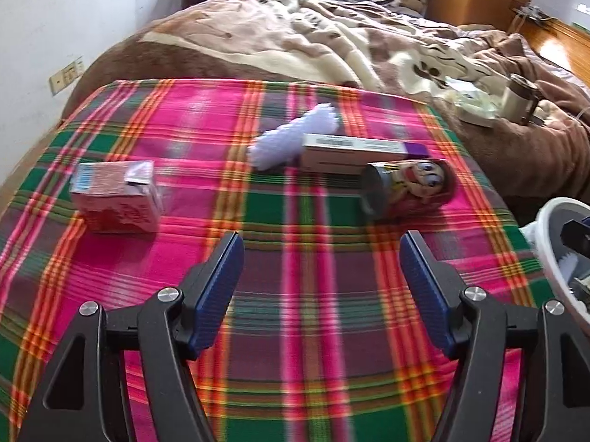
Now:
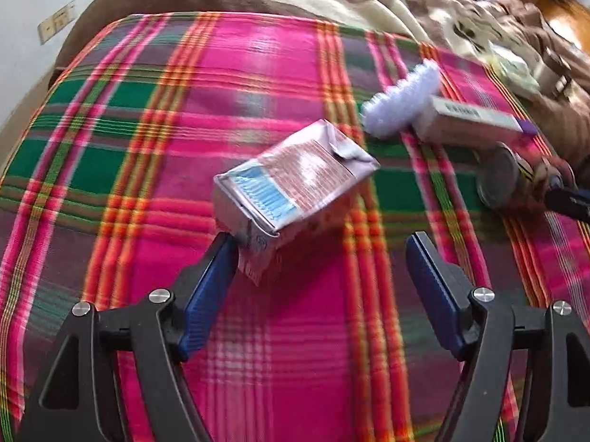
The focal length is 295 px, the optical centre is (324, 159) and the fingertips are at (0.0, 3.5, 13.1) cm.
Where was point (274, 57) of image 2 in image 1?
[203, 114]
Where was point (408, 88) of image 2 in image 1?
[287, 129]
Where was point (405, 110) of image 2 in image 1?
[286, 147]
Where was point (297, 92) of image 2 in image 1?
[212, 140]
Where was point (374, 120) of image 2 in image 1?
[257, 157]
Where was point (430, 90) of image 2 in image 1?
[313, 129]
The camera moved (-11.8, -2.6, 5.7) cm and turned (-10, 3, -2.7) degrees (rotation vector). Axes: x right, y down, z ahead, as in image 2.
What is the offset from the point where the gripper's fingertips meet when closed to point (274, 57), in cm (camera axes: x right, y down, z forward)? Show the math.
In image 1: (203, 114)
Lens distortion: too large to triangulate
Estimated depth ≈ 26.5 cm
Right of the camera ≈ -4.8 cm
Down from the camera ≈ -9.7 cm
From the fingertips = (right, down, depth) − fingertips = (-4.8, -9.7, 26.5) − (0.0, 3.5, 13.1) = (-4.8, -13.2, 13.4) cm
If I closed now, would that point be between the fingertips? no
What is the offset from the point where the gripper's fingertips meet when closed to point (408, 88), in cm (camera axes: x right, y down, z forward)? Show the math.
In image 1: (287, 129)
Lens distortion: small
Without the rotation = (287, 129) rotated by (10, -3, 2.7) degrees = (272, 73)
Shift in x = 272 − 408 = -136 px
Pixels from centre = 272 − 324 = -52 px
Depth = (focal length × move right − pixels from centre × move ahead) ÷ shift = (295 × (-11.8) − (-52) × 5.7) ÷ (-136) = (-3481 − (-296.4)) ÷ (-136) = -3184.6 ÷ (-136) = 23.4 cm
Right of the camera ≈ 7.1 cm
Down from the camera ≈ -5.9 cm
From the fingertips = (right, down, depth) − fingertips = (7.1, -5.9, 23.4) − (0.0, 3.5, 13.1) = (7.1, -9.4, 10.3) cm
If I closed now, would that point be between the fingertips? no
